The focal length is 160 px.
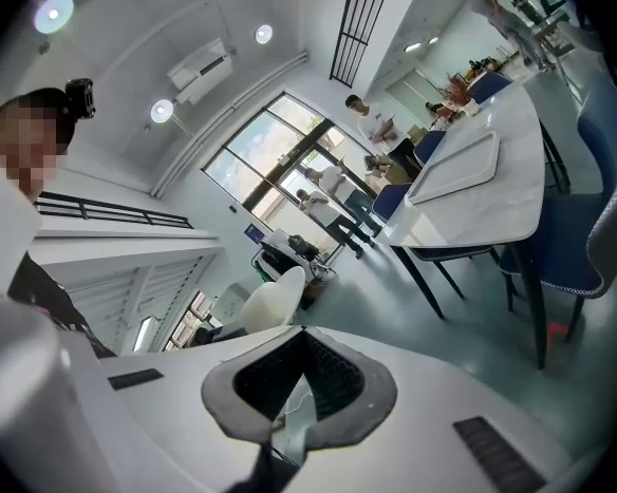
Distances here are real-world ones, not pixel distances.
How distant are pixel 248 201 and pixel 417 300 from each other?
12.811 feet

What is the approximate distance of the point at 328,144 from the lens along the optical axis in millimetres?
3928

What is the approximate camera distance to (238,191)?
3.760m

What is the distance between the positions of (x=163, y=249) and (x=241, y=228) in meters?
1.906

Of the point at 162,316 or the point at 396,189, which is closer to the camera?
the point at 396,189

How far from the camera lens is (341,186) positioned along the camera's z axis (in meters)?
2.521

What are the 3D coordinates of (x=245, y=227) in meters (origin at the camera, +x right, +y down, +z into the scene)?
(-1.488, -0.455, 3.619)

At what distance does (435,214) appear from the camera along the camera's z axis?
1.418ft

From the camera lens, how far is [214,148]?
3.551m

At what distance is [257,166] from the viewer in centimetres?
379.1

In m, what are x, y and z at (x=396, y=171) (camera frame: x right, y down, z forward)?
(2.002, -1.698, 3.189)

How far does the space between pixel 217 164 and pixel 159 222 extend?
7.264 ft

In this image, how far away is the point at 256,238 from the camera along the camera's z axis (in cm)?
362.7

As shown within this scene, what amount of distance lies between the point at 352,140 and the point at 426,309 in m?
4.556

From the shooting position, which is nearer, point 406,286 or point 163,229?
point 406,286

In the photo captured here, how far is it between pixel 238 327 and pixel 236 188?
4.277 meters

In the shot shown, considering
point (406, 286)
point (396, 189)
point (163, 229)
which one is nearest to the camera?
point (396, 189)

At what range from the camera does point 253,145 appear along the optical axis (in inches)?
148.33

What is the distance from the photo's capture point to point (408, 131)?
11.968ft

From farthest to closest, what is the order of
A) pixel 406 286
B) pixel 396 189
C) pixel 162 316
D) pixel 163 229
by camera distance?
pixel 162 316 > pixel 163 229 > pixel 406 286 > pixel 396 189

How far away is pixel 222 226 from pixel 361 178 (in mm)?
3753

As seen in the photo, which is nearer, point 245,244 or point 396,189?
point 396,189

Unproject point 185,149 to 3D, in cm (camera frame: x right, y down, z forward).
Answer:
(-305.6, -244.8, 302.1)
